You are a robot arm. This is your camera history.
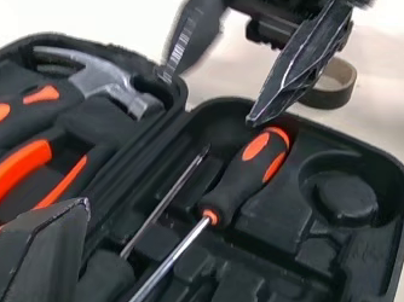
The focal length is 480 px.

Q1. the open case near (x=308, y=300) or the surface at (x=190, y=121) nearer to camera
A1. The open case near (x=308, y=300).

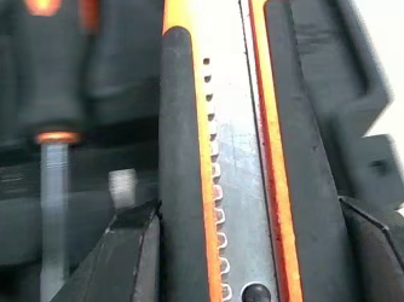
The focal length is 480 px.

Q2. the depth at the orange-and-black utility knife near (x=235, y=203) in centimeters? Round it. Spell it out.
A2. Ten centimetres.

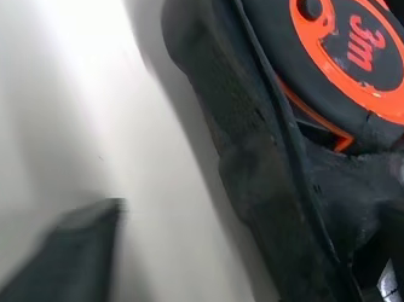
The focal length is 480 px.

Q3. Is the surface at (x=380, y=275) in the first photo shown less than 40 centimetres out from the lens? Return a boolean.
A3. True

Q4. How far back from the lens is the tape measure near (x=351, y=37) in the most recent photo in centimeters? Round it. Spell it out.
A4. Thirteen centimetres.

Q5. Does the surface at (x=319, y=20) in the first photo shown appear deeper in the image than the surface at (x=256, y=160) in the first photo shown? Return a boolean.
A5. False

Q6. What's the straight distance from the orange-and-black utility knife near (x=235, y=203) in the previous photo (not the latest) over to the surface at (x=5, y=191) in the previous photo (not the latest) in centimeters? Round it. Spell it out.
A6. Seven centimetres.

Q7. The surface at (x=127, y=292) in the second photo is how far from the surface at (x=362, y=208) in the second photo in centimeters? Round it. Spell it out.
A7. Five centimetres.

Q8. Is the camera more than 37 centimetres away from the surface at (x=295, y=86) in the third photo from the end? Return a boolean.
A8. False

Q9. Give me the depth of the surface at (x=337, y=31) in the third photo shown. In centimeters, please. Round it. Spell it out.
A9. Thirteen centimetres.

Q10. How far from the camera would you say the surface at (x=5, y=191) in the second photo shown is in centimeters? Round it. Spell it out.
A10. Thirteen centimetres.

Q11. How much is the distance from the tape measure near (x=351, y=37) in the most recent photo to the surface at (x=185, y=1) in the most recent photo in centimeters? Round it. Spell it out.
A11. Four centimetres.

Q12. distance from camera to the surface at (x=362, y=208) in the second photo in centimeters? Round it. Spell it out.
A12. Nine centimetres.

